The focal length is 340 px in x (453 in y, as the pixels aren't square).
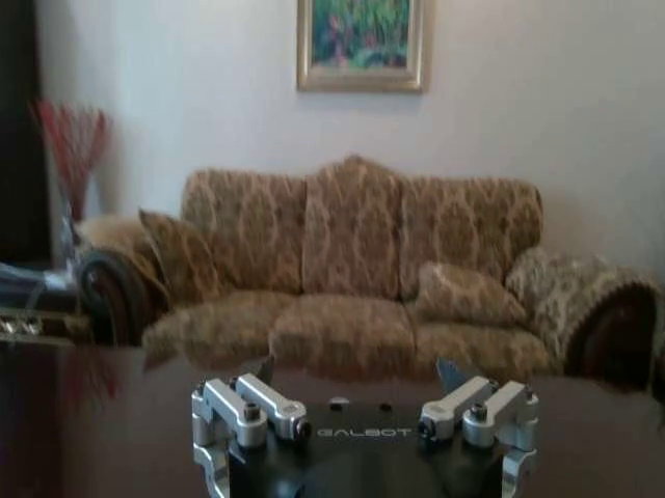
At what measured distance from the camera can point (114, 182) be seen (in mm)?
2345

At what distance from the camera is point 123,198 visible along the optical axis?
2347 millimetres

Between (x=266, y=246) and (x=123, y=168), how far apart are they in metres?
1.237

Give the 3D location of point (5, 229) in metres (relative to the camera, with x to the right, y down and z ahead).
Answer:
(-2.070, -0.122, 2.112)

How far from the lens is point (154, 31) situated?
2.241 meters

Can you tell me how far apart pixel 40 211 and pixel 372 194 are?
7.533ft

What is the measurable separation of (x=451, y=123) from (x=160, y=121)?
75.70 inches

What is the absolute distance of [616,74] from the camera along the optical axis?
1.982 metres

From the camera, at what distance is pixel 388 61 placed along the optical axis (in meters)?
2.105

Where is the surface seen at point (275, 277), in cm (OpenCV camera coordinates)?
(-33.1, 9.1, 188.3)

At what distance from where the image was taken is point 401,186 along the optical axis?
1.917 metres

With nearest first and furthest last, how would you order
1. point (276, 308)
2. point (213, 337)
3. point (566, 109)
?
point (213, 337) < point (276, 308) < point (566, 109)

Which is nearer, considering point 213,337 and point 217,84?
point 213,337

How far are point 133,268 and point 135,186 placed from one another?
1.127 m

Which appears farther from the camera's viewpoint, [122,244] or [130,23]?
[130,23]

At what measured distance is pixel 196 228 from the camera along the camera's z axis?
1922 mm

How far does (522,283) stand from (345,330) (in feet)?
3.030

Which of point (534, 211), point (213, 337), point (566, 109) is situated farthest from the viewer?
point (566, 109)

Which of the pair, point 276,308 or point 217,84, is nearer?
point 276,308

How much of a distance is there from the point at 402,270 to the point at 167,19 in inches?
77.38

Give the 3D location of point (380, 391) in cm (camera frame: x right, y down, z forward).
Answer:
(11.1, 25.0, 82.8)

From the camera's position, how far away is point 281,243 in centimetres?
190.9

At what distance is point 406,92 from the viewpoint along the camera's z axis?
2.135 m
